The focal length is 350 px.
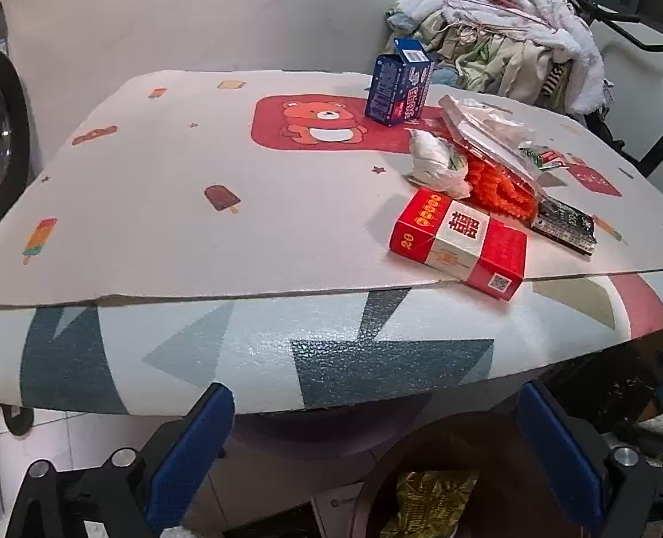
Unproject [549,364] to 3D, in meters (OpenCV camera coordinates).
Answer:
(0.147, 0.065, 0.201)

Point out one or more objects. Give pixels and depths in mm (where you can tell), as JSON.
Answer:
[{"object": "white crumpled bag", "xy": [433, 163], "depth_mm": 267}, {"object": "black packet", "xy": [568, 226], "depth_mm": 255}, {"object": "gold wrapper", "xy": [427, 501], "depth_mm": 372}, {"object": "red box", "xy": [459, 244], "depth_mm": 206}, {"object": "clear pack", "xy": [499, 177]}, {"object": "table", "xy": [158, 200], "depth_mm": 255}]

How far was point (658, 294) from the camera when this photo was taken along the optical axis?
0.787 feet

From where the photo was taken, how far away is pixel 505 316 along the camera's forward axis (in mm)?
208

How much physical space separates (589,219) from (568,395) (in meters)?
0.634

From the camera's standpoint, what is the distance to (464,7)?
866mm

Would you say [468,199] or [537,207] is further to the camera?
[468,199]

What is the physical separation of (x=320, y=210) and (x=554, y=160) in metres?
0.304

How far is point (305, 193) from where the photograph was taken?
0.276 m

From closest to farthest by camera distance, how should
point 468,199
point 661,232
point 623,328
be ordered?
point 623,328, point 468,199, point 661,232

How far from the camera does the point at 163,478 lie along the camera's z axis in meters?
0.065

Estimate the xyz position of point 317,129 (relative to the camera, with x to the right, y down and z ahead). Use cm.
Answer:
(-1.9, -15.5, 37.0)

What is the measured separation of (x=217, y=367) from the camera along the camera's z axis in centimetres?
17.1

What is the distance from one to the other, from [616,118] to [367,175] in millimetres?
1539

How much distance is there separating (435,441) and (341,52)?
127.5 cm

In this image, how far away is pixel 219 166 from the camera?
296 mm

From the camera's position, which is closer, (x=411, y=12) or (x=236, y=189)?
(x=236, y=189)

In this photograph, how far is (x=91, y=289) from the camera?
0.619 feet
